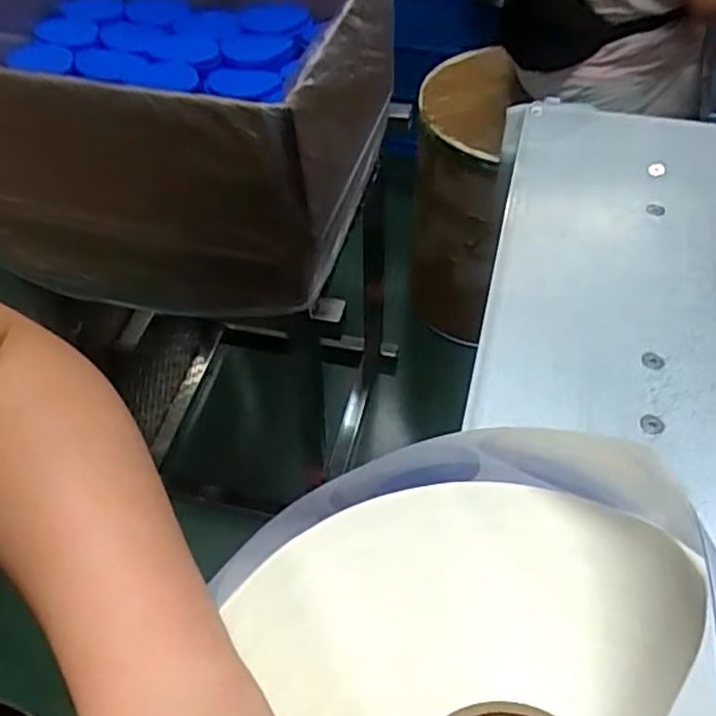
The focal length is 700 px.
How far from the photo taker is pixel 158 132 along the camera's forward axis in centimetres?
69.4

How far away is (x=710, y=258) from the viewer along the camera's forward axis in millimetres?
517

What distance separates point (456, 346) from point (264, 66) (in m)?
0.890

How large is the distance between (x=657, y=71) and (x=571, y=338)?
2.841 ft

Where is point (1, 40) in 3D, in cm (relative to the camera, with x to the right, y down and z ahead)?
(-42.3, -37.6, 83.2)

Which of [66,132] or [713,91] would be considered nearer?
[66,132]

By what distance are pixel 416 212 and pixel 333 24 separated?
0.820 meters

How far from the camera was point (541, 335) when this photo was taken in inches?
18.43

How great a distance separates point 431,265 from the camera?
1.527m

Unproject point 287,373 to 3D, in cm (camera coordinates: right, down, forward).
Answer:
(-17.1, 3.9, 169.8)

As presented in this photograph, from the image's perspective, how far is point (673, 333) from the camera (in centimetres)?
46.8

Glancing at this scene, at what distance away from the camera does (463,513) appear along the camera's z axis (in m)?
0.320

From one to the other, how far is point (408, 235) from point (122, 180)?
90.9cm

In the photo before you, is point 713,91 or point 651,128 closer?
point 651,128

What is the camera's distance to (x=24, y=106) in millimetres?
705

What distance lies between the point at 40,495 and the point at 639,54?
113.1 centimetres

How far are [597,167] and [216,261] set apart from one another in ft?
1.393

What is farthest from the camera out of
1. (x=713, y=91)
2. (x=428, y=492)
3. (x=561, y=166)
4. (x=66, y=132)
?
(x=713, y=91)

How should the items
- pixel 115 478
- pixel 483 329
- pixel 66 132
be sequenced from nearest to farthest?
pixel 115 478
pixel 483 329
pixel 66 132

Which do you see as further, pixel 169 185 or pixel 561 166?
pixel 169 185

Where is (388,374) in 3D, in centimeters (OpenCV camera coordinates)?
(7.2, 4.0, 165.9)

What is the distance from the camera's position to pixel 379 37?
2.644ft

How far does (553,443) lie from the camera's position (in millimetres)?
306
